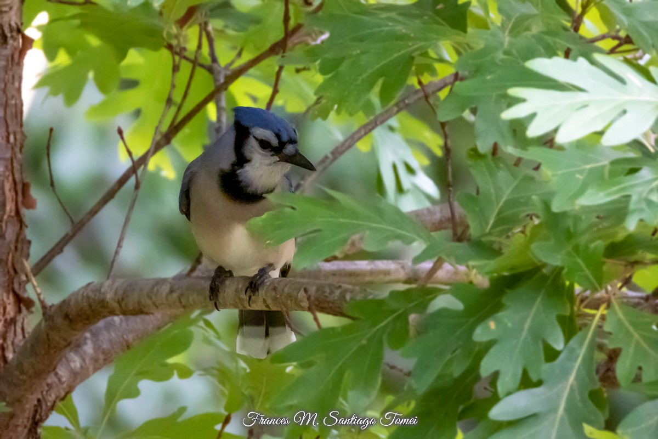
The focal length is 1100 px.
How far does the camera sit from the bird in m? Reply in plain English.
=> Looks like 0.967m.
